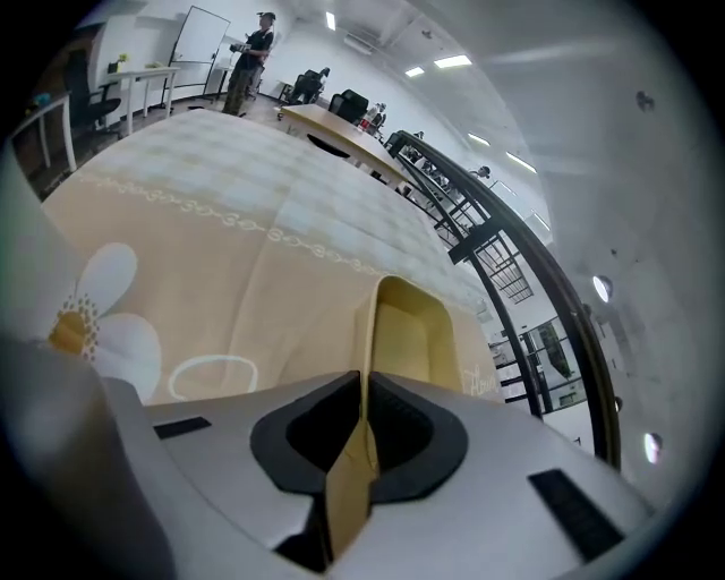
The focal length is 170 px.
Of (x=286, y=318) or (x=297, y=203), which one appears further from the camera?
(x=297, y=203)

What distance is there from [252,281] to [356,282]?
0.373 feet

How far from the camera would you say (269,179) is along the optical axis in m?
0.21

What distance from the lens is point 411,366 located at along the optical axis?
0.528 feet

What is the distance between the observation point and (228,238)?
5.37 inches

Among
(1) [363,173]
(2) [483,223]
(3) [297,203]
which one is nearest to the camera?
(3) [297,203]

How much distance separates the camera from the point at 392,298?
0.17 metres

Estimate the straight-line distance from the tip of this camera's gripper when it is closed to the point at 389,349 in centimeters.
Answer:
6.1

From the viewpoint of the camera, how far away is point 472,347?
0.30 meters

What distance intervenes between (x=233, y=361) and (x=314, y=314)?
7.7cm

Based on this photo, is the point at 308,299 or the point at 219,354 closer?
the point at 219,354

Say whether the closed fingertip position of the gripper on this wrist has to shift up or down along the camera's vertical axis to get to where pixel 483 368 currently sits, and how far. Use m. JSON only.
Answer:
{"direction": "down", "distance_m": 0.108}

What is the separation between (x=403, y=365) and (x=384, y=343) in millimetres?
30

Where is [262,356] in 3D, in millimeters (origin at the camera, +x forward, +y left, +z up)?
(111, 77, -51)

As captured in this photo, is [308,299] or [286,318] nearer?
[286,318]

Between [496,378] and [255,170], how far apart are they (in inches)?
23.85

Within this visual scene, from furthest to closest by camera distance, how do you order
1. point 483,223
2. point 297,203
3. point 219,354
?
point 483,223
point 297,203
point 219,354

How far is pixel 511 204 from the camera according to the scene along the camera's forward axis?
3.59m

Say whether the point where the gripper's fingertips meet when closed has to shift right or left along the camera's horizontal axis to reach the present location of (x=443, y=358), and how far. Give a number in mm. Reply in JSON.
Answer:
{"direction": "right", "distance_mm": 90}

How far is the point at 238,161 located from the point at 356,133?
51.91 inches

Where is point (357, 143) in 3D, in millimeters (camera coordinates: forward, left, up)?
(775, 42, 797)

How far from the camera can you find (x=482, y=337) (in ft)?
1.14

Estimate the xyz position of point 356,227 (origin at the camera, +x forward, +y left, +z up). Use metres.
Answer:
(0.269, 0.014, 0.099)

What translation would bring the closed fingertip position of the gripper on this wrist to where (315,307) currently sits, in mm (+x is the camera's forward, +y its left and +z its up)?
(51, 40, 34)

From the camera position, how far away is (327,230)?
0.22 m

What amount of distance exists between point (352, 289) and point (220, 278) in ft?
0.44

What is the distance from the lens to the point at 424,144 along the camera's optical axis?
103.7 cm
